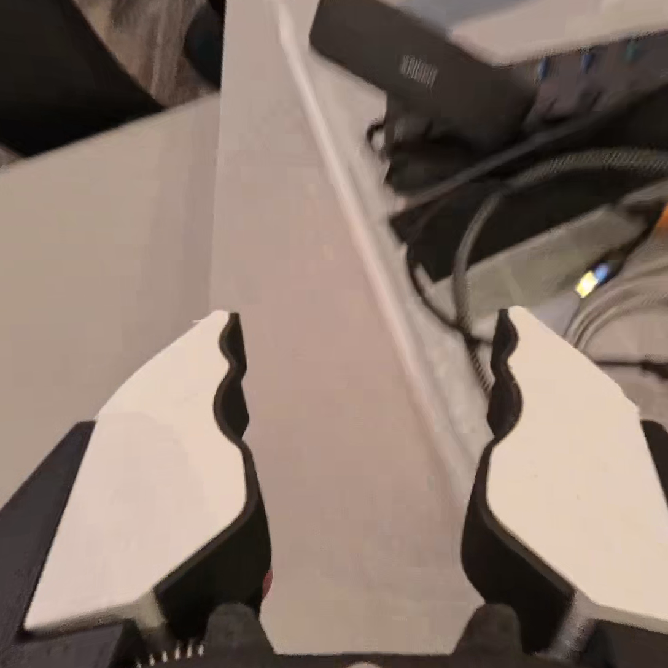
How far from the camera would you say the point at column 116, row 608 is?
Answer:
0.06 metres
Is the separation between the point at column 137, row 92 and the camera under 0.53 metres?
Answer:
Nope
How far away from the viewer does the point at column 326, row 571 sit?
Answer:
0.24 metres
How much is the distance from the point at column 284, row 287 to the point at column 116, row 608?
Answer:
0.26 metres
Range to the point at column 284, row 287?
Answer:
0.31 metres
What's the difference between how far the point at column 108, row 187 is and how far the point at column 245, row 574 is from the camera?
Answer:
0.54 metres
Quick one: depth of the point at column 36, row 105?
Answer:
0.89 metres
